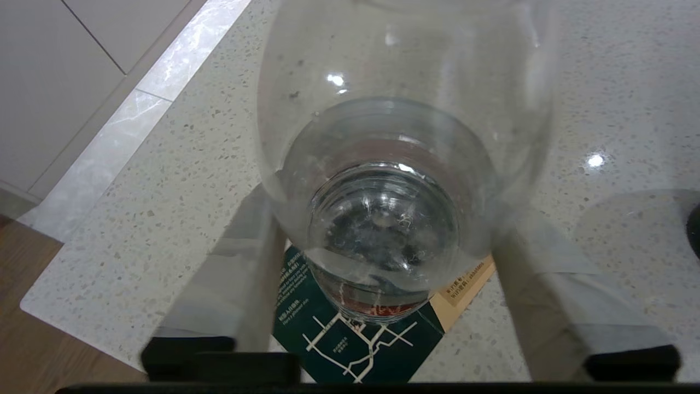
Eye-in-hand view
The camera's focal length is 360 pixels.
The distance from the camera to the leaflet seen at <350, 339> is 8.0 inches.
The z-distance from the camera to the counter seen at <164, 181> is 10.0 inches.
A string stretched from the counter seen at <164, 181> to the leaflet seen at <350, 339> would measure 6.7 inches.
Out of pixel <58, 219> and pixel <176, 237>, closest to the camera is pixel <176, 237>.
